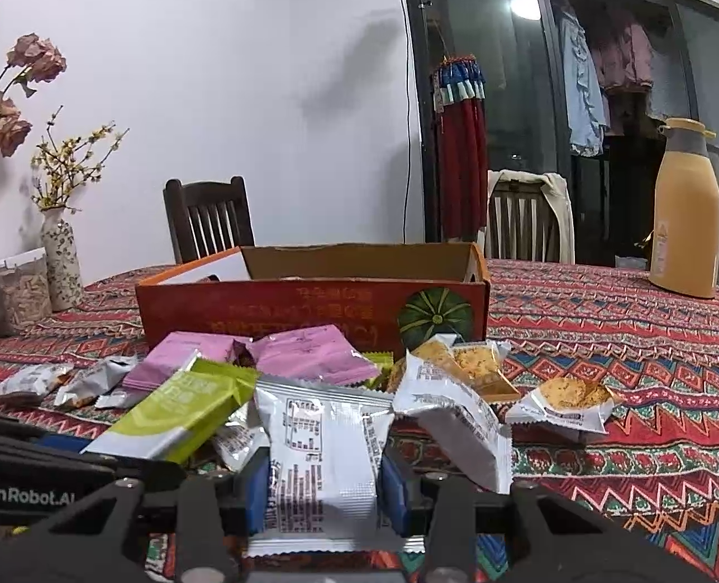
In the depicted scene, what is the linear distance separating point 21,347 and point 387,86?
6.609 ft

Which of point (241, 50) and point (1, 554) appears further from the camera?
point (241, 50)

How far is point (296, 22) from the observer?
1.955 metres

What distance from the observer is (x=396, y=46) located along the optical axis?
191.7cm

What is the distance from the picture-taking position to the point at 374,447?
0.452 ft

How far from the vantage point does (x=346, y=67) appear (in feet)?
6.496

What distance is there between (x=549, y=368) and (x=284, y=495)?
270mm

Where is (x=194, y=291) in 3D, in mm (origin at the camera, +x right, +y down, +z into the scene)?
(-148, -3, 354)

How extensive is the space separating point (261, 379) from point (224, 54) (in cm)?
156.5

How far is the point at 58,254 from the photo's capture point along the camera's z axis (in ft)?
1.984

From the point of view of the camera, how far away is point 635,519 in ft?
0.478

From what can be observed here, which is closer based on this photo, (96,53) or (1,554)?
(1,554)

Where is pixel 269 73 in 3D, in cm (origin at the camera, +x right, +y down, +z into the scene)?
(-38.2, -101.7, 168.9)

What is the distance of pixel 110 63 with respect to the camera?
81.0cm

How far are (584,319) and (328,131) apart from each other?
1900 millimetres

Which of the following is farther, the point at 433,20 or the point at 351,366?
the point at 433,20

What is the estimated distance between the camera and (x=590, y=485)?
0.574ft

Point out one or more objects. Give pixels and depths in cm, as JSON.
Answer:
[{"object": "silver snack packet", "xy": [323, 459], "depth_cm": 13.0}]
